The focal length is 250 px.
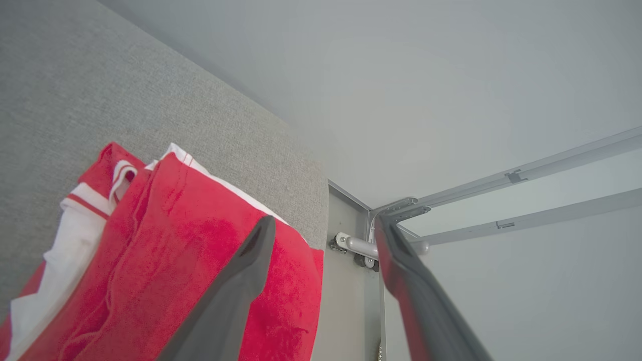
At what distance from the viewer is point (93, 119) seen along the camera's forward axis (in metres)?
0.187

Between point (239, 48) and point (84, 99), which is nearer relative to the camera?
point (84, 99)

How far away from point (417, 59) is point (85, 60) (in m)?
0.432

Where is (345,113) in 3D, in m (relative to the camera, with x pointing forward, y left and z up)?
(0.524, -0.057, 0.139)

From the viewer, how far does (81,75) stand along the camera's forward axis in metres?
0.193

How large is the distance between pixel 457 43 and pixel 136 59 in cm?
43.1

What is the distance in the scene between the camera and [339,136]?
579 mm

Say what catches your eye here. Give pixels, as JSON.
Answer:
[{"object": "garment", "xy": [190, 250]}]

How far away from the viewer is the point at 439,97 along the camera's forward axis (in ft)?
1.497

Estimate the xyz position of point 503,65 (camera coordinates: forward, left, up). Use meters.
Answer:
(0.391, -0.302, 0.185)

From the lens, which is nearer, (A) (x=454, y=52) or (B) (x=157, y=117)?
(B) (x=157, y=117)

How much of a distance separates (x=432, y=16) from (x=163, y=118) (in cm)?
38.4

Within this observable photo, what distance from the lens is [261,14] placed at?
0.390 m

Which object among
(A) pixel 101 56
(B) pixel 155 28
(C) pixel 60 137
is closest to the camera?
(C) pixel 60 137

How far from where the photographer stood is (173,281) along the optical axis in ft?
0.538

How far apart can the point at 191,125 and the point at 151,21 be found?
0.334 metres

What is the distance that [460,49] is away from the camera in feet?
1.257

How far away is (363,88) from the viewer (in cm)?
47.2
